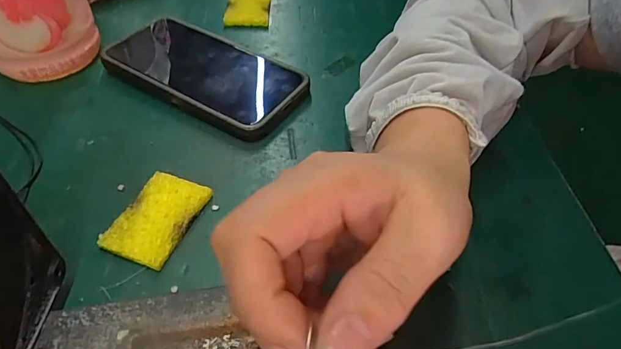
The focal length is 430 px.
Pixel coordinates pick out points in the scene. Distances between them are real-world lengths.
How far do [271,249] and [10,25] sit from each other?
284 millimetres

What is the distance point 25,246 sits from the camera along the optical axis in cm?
18.5

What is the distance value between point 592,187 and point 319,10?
41.1 cm

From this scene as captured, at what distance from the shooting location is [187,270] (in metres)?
0.227

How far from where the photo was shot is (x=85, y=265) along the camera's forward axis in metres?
0.227

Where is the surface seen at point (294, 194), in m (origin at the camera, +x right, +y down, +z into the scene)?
(-0.005, 0.006, 0.133)

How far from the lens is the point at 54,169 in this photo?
0.269 m

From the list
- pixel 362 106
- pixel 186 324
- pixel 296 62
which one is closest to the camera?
pixel 186 324

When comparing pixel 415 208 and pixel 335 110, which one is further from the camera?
pixel 335 110

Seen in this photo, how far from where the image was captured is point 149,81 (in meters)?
0.312

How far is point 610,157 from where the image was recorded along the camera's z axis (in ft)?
1.775

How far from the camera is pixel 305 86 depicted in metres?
0.315

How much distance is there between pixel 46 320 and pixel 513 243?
24.0cm

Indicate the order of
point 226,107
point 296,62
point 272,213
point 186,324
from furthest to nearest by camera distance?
point 296,62 → point 226,107 → point 186,324 → point 272,213

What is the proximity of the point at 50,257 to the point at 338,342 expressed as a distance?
0.502 feet

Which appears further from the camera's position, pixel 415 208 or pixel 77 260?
pixel 77 260

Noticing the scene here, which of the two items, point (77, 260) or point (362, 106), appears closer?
point (77, 260)

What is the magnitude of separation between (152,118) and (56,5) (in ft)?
0.338

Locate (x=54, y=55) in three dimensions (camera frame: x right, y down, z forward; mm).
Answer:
(-190, -88, 312)

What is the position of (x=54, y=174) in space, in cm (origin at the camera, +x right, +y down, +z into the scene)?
(-16.1, 0.0, 26.6)

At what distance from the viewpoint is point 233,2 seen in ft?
1.322

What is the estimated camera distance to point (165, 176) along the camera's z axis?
26.1 centimetres

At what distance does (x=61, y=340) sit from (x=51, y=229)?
2.96 inches
